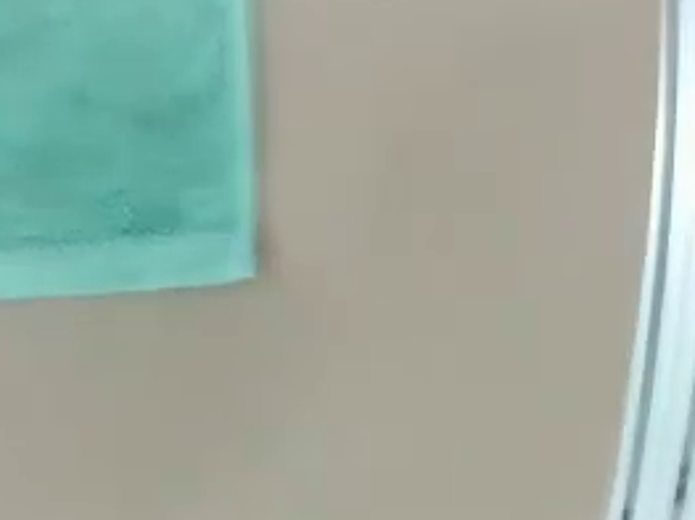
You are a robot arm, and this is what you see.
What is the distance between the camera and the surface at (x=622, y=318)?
About 351mm
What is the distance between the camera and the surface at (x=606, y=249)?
About 346mm
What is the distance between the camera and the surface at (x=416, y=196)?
About 344mm
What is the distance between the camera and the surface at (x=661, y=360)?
About 500mm
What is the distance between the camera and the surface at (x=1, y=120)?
About 340mm
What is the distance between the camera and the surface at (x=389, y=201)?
About 345mm
